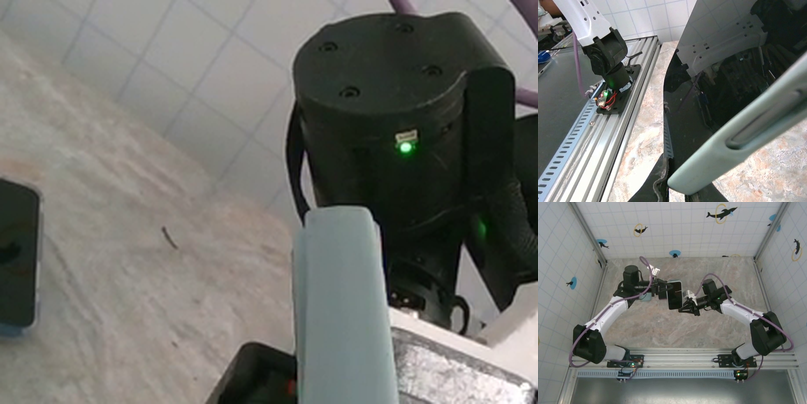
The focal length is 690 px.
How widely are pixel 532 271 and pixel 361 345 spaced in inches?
7.39

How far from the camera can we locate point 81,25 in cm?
78.4

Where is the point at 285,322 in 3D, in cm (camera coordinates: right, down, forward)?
(1.6, 10.8, 61.7)

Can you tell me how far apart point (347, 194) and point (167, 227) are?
41.3 cm

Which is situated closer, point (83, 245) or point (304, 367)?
point (304, 367)

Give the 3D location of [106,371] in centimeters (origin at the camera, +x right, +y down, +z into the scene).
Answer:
(-11.0, 11.5, 47.4)

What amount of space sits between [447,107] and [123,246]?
407 mm

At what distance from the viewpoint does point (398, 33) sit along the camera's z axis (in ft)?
0.785

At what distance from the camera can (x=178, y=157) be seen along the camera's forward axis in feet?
2.371

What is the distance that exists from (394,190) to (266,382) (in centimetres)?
7.5

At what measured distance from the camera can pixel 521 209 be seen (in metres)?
0.257

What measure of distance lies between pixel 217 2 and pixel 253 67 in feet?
0.249

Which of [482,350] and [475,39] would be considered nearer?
[482,350]

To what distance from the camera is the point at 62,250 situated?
0.537 meters

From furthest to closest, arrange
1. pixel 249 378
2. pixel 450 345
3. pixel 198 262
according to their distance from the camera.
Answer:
pixel 198 262, pixel 249 378, pixel 450 345

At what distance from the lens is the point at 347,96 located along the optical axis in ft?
0.718

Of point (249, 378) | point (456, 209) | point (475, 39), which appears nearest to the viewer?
point (249, 378)

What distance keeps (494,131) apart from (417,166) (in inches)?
1.34

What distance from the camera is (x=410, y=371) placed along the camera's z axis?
157 mm

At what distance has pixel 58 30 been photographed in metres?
0.792

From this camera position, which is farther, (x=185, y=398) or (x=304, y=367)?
(x=185, y=398)

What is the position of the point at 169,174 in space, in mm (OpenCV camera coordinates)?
(-96, -26, 692)

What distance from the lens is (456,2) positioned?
26.77 inches
